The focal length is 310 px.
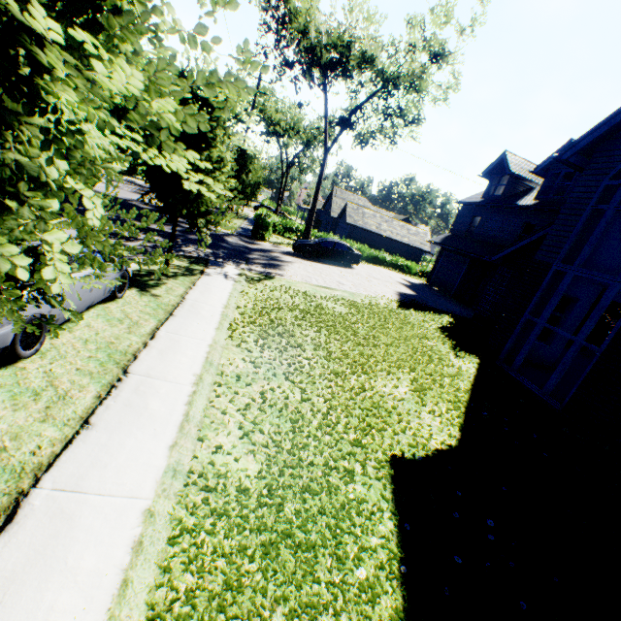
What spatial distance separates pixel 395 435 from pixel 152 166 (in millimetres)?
8363

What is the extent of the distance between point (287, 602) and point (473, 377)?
8.10 meters

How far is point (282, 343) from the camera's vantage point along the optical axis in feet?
28.7

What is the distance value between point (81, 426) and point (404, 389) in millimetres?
6539

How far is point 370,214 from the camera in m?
37.9

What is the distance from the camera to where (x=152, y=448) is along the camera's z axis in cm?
416

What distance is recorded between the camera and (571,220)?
930cm

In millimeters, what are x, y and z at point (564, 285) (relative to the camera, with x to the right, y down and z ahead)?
(7348, -717, 8992)

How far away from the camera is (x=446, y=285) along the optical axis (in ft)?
79.4

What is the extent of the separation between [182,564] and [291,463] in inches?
75.6

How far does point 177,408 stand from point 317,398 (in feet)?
9.41

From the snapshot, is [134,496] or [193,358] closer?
[134,496]

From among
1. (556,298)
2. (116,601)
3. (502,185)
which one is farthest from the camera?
(502,185)

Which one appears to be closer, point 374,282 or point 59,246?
point 59,246

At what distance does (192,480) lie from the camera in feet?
13.1

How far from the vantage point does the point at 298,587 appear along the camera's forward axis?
3.24 metres

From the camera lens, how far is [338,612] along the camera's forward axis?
315 cm

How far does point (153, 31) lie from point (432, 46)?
2779 centimetres

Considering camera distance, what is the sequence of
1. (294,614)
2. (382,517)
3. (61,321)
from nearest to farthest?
1. (294,614)
2. (382,517)
3. (61,321)

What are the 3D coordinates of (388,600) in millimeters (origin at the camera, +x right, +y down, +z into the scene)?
(858, 3181, 3410)

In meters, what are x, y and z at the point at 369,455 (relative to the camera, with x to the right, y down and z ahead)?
(1.02, 2.51, 5.37)

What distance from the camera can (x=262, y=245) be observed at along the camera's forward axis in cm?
2219

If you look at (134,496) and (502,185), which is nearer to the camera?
(134,496)
